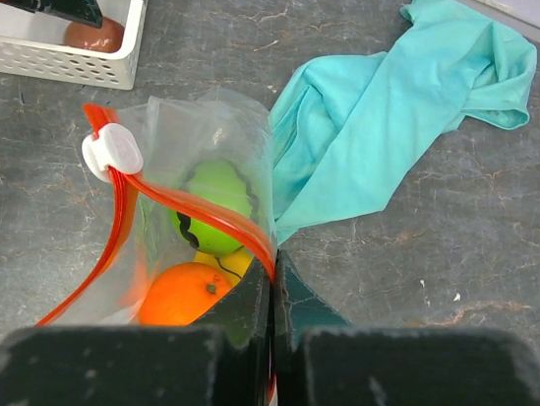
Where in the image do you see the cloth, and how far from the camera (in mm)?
(395, 121), 432 mm
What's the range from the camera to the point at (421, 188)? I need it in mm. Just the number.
464
